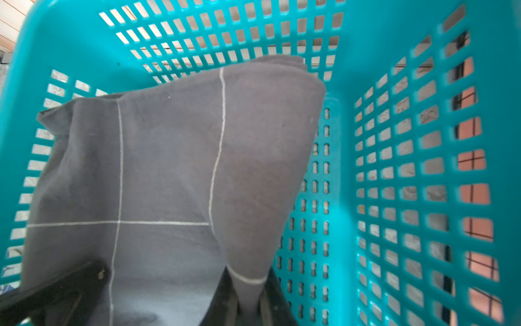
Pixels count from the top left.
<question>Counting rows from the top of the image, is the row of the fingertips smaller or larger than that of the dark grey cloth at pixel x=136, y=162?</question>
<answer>larger</answer>
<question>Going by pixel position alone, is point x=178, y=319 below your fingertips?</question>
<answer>yes</answer>
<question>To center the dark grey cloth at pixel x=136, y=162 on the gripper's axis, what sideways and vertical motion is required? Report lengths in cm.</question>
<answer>left 7.0 cm and up 3.9 cm</answer>
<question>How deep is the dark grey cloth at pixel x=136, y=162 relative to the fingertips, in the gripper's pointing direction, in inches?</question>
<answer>about 1.3 in</answer>
